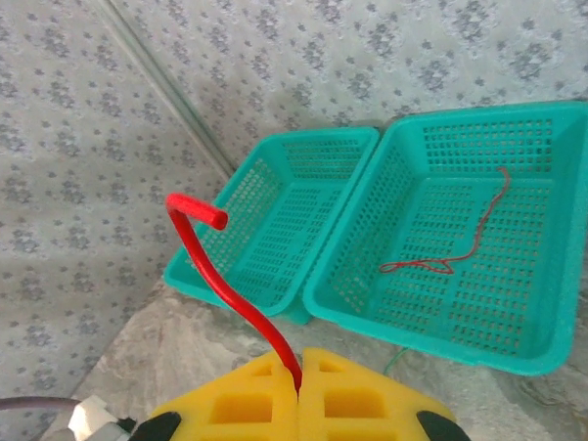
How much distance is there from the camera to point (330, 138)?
2.180 ft

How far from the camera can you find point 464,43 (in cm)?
47.7

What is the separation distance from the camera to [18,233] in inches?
25.30

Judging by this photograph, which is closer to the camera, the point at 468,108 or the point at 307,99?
the point at 468,108

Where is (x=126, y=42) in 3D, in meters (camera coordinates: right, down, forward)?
(-0.328, -0.349, 0.746)

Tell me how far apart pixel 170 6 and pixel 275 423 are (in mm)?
753

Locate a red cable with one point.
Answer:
[230,290]

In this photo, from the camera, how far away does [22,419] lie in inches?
26.37

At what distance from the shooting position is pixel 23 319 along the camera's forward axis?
65.9 cm

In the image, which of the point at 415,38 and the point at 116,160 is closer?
the point at 415,38

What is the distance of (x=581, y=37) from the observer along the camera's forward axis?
0.41 meters

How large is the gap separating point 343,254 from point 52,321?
0.56 m

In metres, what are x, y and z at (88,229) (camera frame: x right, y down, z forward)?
(-0.396, 0.017, 0.731)

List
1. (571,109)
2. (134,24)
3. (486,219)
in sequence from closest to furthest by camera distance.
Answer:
1. (571,109)
2. (486,219)
3. (134,24)

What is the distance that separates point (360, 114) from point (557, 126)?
284 mm

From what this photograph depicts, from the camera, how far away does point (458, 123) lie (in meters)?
0.55

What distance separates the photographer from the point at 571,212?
1.230 feet

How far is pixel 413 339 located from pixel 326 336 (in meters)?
0.19
